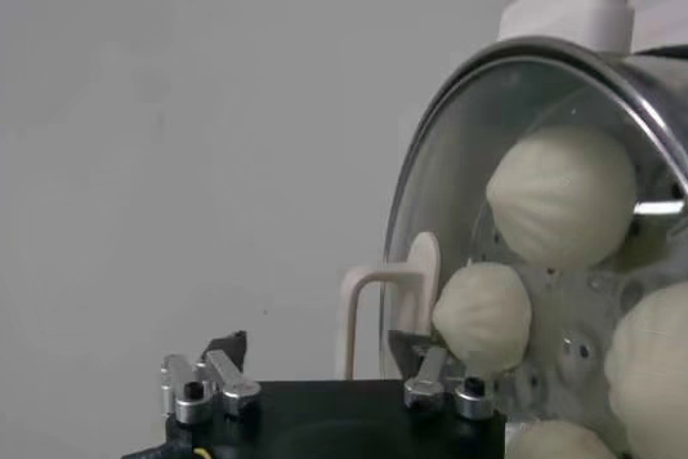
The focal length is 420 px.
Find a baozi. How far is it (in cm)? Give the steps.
Pixel: (562, 182)
Endpoints: (561, 126), (561, 267)
Apparent size = 267 - 126 = 141 px
Actual size ≈ 7.2 cm
Depth = focal length * actual size / apparent size = 420 * 7.2 / 141 = 21.4 cm
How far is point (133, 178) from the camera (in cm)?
50.7
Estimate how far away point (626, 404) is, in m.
0.146
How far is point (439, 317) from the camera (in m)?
0.298
